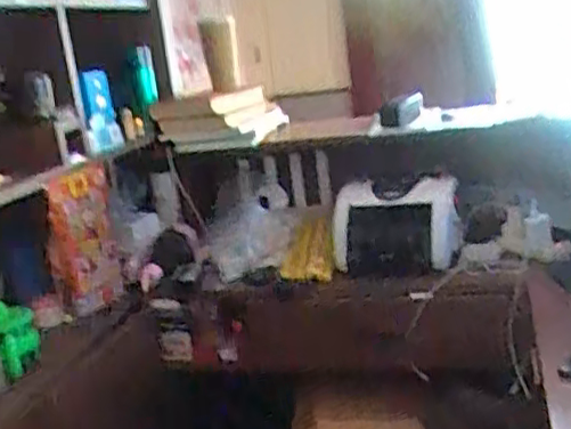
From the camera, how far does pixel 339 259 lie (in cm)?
160.1

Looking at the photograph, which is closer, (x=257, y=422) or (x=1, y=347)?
(x=1, y=347)

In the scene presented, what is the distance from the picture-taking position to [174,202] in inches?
70.77

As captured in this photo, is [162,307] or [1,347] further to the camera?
[162,307]

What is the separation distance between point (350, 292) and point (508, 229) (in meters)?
0.38

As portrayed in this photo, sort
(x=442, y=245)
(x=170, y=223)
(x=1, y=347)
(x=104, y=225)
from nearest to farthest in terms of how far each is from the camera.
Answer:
(x=1, y=347), (x=104, y=225), (x=442, y=245), (x=170, y=223)

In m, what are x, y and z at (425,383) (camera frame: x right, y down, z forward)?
(0.295, 0.356, 1.502)

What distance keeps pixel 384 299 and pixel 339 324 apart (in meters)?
0.12

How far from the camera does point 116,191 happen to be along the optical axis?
1.73 metres

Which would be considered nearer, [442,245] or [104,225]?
[104,225]

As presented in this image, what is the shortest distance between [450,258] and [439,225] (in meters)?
0.08

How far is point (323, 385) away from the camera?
1535 mm

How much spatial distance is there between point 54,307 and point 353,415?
2.153 ft

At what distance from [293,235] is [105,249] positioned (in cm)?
51.6

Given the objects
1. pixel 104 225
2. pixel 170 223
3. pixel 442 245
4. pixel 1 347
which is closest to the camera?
pixel 1 347

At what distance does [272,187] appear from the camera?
193.5cm

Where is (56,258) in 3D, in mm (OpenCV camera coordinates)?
(-426, 82, 1363)

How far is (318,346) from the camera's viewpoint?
5.385 ft

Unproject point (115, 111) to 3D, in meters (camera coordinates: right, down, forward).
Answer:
(-0.370, -0.225, 1.592)

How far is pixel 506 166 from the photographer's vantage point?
164.9 centimetres

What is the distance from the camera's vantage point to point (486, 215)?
5.321 ft

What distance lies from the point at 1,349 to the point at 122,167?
662mm

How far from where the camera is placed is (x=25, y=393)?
132.6 cm
